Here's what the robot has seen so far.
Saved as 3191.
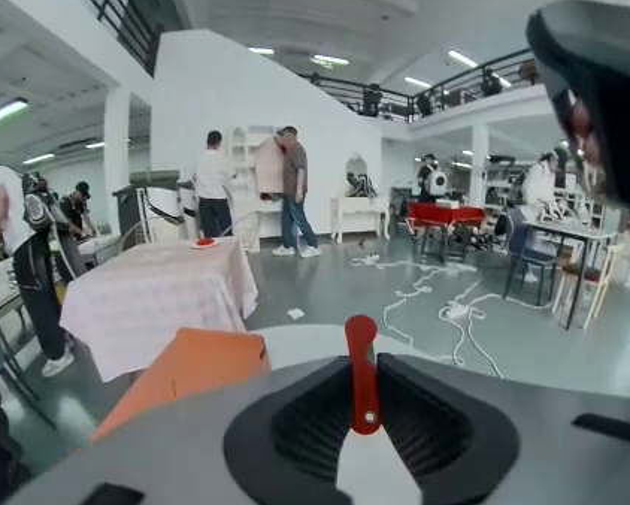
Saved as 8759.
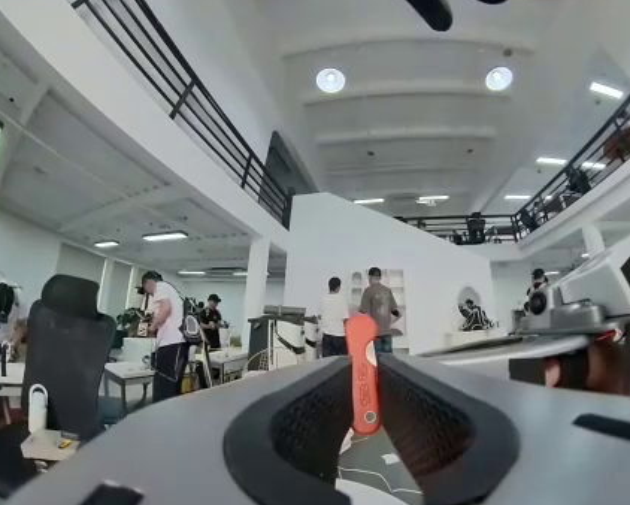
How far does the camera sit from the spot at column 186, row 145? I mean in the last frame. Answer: 2.31m
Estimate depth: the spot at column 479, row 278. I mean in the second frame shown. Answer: 3.34m
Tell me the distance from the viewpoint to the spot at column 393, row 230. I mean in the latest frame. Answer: 4.02m
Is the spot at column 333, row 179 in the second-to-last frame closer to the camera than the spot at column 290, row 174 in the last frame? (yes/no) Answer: Yes
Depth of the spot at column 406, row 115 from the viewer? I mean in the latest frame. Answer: 4.85m
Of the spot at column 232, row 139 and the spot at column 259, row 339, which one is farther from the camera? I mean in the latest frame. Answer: The spot at column 232, row 139
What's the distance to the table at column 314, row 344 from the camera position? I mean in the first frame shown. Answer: 0.39m
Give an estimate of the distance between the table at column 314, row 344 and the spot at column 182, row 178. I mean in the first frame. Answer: 3.60m
